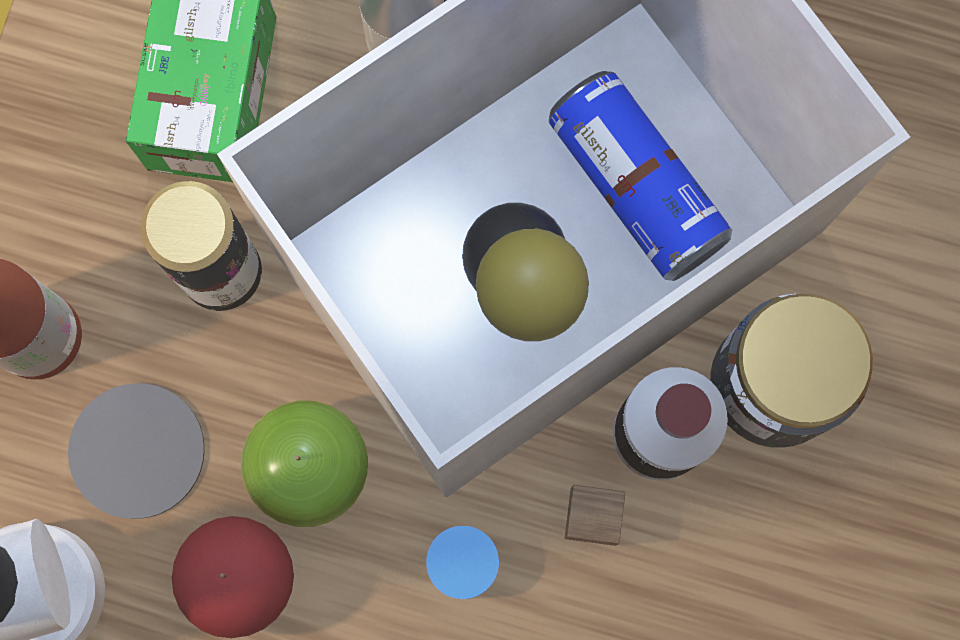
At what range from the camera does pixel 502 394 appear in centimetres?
104.4

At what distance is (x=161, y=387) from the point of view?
3.437 ft

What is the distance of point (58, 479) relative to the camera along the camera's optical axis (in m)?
1.037

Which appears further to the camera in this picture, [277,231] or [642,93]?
[642,93]

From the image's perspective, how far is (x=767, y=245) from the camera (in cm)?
88.3

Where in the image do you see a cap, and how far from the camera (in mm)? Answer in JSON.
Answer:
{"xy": [462, 562], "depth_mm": 1003}

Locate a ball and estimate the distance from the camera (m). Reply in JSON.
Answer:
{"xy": [532, 285], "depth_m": 0.930}

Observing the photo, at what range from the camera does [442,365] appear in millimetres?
1047

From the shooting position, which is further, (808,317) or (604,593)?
(604,593)

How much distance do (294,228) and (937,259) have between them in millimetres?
417

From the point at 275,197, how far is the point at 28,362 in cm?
18.5

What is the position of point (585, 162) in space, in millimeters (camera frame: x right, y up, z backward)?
(67, 100, -1034)

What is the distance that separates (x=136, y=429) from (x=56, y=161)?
187 millimetres

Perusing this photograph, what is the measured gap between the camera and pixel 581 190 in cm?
106.7

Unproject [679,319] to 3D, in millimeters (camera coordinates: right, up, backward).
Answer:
(116, 0, -952)

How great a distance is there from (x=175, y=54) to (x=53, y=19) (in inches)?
5.05

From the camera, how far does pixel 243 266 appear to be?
3.247 feet

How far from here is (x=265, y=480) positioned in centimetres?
97.2

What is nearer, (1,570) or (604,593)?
(1,570)
